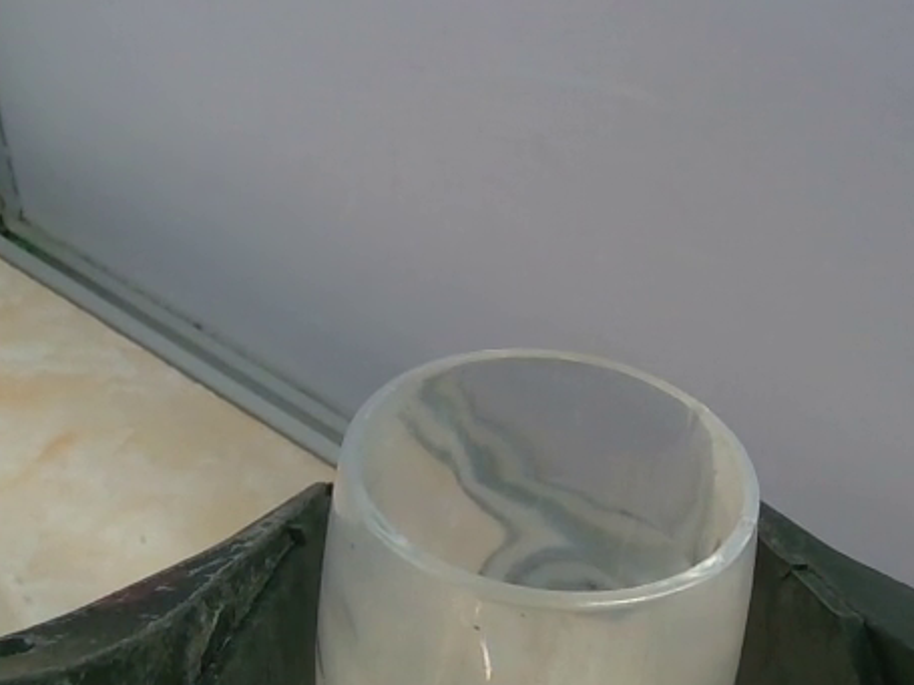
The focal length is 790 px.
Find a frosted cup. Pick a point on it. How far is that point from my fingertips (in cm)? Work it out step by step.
Where the fingertips would meet: pixel (528, 511), depth ≈ 14.9 cm
Frosted cup: pixel (541, 553), depth ≈ 16.6 cm
Ahead = object depth − fingertip depth = 16.6 − 14.9 = 1.7 cm
Right of the fingertips ≈ 0.2 cm
Down from the fingertips ≈ 1.1 cm
Distance = √(ahead² + right² + down²) = √(1.7² + 0.2² + 1.1²) = 2.0 cm
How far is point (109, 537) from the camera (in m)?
0.28
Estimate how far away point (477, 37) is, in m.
0.27
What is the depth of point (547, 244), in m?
0.30
